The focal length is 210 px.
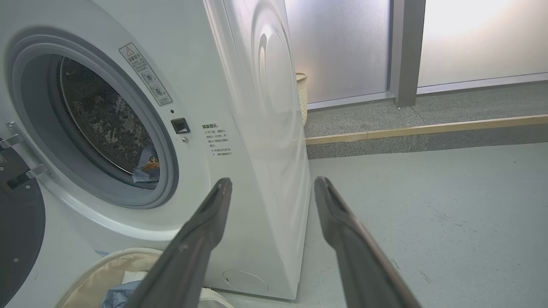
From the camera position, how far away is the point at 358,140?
0.846m

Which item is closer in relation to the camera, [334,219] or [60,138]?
[334,219]

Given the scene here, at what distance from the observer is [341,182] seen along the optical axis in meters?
0.772

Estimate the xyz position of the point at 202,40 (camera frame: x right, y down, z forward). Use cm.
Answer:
(-6.9, -11.0, 20.6)

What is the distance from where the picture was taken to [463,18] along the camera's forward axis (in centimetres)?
82.0

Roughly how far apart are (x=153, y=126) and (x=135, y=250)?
0.339m

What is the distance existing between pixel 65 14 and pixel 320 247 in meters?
0.671

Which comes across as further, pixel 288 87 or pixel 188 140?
pixel 288 87

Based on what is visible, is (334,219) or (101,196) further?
(101,196)

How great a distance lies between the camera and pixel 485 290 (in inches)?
15.88

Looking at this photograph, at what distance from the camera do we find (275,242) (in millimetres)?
353

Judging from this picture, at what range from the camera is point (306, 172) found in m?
0.694

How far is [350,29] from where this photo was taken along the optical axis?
95.6cm

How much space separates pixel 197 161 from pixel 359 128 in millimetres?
733

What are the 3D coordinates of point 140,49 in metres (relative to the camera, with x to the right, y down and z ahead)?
(-0.155, -0.120, 0.242)

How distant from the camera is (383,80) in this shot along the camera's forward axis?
1.036 m

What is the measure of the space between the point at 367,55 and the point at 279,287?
1031 millimetres

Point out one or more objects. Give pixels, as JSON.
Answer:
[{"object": "wicker bin", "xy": [302, 99]}]
